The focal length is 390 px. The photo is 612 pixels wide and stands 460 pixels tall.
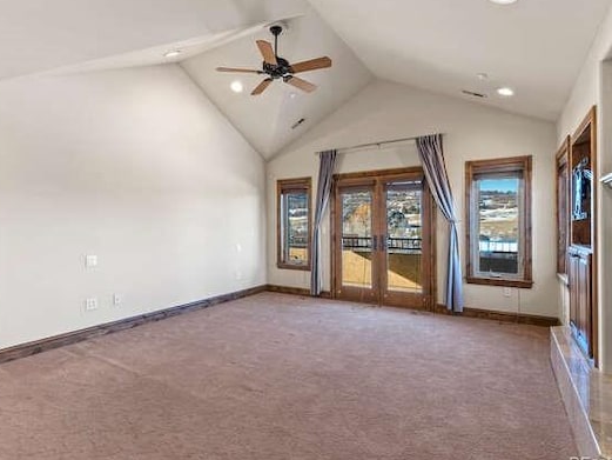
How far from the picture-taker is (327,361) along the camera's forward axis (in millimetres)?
3795

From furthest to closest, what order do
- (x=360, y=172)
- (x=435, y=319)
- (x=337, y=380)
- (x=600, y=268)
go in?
1. (x=360, y=172)
2. (x=435, y=319)
3. (x=337, y=380)
4. (x=600, y=268)

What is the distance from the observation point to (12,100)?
12.0ft

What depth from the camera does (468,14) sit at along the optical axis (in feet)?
10.0

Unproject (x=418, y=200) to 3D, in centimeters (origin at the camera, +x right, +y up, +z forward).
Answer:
(173, 46, 608)

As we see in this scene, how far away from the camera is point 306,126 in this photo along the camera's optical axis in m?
6.85

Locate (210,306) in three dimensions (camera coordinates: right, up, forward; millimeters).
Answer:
(-1520, -1213, 6075)

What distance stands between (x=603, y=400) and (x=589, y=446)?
0.43 metres

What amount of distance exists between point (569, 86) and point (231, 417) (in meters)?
4.30

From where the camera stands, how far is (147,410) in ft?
9.05

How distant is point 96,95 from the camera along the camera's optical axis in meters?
4.42

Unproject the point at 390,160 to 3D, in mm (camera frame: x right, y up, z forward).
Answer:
(1340, 1110, 6257)

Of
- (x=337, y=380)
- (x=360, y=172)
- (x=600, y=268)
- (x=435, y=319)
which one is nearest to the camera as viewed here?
(x=600, y=268)

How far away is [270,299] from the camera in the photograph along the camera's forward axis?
6744 mm

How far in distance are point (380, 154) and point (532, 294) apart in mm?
2928

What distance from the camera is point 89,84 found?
4.34 meters

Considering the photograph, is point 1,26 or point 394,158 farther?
point 394,158

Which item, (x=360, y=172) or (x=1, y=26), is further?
(x=360, y=172)

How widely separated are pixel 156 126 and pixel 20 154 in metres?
1.80

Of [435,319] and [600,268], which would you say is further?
[435,319]

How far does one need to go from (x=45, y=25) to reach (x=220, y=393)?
328 cm

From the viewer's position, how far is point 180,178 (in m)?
5.60

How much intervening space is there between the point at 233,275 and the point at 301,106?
10.0 feet
